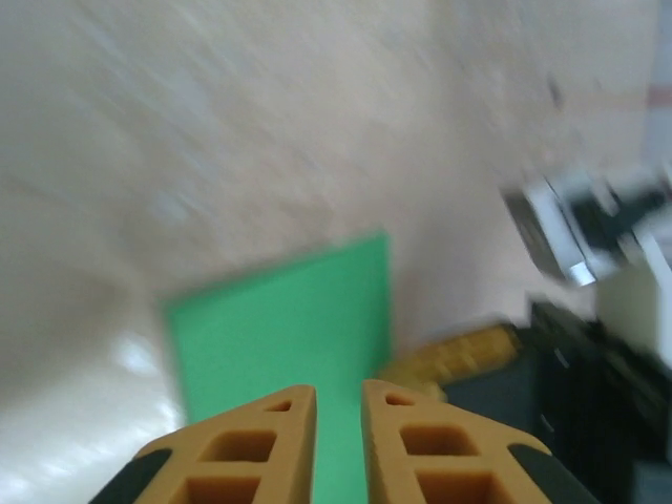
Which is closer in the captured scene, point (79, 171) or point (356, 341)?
point (79, 171)

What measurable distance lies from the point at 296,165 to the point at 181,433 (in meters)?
0.090

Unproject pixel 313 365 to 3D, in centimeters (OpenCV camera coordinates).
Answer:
(-0.7, 4.4, 15.4)

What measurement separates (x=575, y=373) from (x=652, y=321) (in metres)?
0.031

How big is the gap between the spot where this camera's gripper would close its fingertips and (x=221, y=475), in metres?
0.039

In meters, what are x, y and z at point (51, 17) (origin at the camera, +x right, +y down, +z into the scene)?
(-0.059, -0.049, 0.085)

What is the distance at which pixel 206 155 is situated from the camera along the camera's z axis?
0.370ft

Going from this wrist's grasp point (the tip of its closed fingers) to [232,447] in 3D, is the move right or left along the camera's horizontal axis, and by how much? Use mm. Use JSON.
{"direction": "left", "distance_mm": 18}

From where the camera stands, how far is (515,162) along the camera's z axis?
257mm

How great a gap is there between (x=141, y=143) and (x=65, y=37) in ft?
0.084

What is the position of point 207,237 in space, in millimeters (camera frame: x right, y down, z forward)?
(-35, -3, 117)

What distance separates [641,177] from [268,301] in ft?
0.434

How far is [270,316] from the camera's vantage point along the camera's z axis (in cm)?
13.7

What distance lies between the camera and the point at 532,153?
274 mm

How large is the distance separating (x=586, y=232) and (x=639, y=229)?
1.6 centimetres

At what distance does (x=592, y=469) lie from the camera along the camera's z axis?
14.3cm

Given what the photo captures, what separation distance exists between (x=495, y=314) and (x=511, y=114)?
12.5 centimetres

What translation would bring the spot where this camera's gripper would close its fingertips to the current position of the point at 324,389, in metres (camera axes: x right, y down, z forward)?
(-0.003, 0.021, 0.067)

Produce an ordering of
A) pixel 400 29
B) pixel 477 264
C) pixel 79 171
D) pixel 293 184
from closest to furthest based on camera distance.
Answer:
1. pixel 79 171
2. pixel 293 184
3. pixel 400 29
4. pixel 477 264

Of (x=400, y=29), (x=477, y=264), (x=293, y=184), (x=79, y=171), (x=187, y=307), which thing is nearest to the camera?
(x=79, y=171)

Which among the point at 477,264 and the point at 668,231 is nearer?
the point at 668,231

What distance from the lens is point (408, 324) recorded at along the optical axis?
19.6 cm

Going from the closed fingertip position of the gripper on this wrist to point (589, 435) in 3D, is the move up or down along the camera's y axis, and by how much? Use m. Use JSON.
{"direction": "down", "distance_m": 0.032}

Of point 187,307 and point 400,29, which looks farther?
point 400,29

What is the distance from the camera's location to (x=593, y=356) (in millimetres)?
145

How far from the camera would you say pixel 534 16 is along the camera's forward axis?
249 mm

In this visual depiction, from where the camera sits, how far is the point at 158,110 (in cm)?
10.2
